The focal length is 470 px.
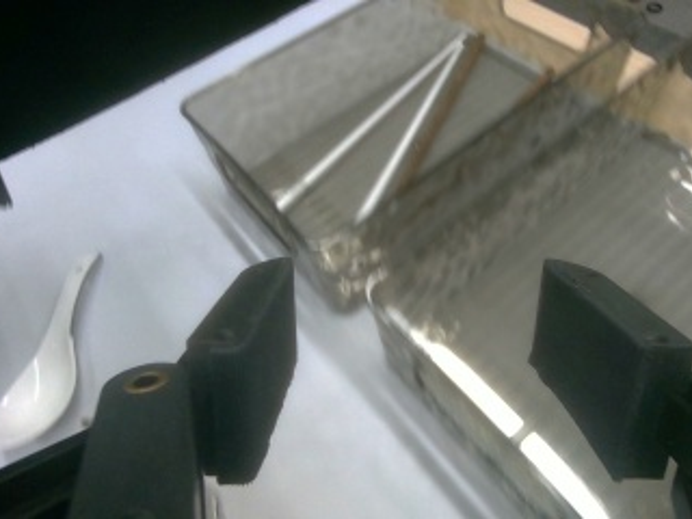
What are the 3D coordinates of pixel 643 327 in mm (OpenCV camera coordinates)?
(46, 11, 70)

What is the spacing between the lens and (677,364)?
0.212 ft

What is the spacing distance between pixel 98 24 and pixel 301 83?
963 millimetres

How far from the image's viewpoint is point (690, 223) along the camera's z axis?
0.916ft

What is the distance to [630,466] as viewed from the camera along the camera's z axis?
71 mm

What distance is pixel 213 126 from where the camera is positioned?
322 millimetres

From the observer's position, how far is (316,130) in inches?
14.79

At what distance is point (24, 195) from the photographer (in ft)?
1.27

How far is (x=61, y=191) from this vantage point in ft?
1.26

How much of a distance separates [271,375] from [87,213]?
13.55 inches

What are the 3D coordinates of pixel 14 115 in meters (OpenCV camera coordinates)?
(-0.729, -0.317, 1.074)

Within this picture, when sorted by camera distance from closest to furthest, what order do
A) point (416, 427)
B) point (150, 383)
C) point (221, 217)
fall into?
point (150, 383)
point (416, 427)
point (221, 217)

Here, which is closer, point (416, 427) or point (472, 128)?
point (416, 427)

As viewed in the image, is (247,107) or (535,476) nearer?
(535,476)

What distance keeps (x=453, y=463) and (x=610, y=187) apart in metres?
0.21

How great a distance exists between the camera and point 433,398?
0.22 meters

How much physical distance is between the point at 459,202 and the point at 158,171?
240 millimetres

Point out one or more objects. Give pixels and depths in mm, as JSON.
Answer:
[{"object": "white ceramic spoon", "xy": [40, 366], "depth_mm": 298}]
